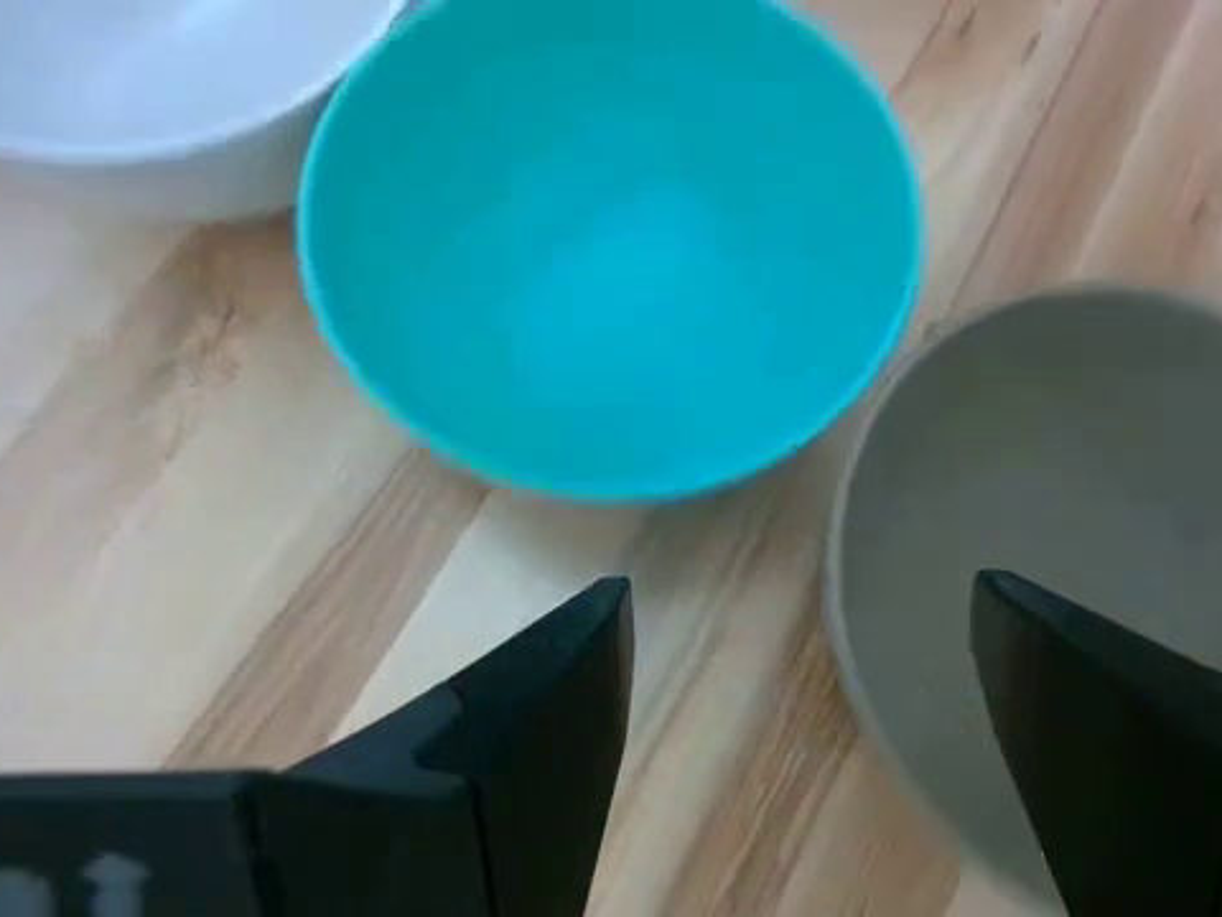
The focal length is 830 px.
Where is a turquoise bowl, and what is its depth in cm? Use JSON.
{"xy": [609, 220], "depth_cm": 26.3}
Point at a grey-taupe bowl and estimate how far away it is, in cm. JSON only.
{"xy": [1113, 449], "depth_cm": 24.2}
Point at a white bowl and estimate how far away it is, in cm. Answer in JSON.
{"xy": [146, 100], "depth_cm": 25.9}
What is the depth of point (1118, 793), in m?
0.073
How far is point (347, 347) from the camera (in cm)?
18.5
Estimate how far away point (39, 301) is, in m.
0.256
